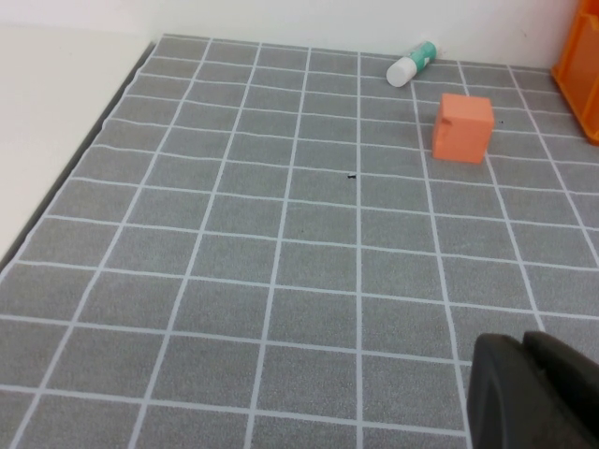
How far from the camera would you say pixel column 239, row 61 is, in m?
0.533
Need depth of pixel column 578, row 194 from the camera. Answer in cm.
40.0
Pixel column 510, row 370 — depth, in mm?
93
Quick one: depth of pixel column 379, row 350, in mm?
289
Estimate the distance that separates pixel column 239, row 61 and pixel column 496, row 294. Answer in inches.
13.1
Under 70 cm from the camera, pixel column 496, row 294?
yes
